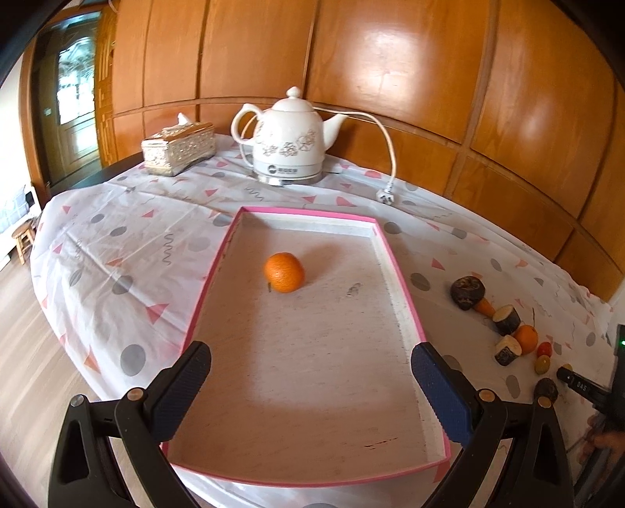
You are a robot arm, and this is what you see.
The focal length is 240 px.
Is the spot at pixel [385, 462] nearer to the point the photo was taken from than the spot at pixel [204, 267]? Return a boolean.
true
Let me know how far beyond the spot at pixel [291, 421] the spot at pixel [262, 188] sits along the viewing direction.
It's 0.262 meters farther away.
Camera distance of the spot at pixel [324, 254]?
The camera is 0.289 meters from the spot at pixel [324, 254].
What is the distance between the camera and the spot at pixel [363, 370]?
Close to 0.184 meters.
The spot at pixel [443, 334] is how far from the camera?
I'd estimate 0.224 meters.
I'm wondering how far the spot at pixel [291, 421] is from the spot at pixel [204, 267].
~0.186 meters
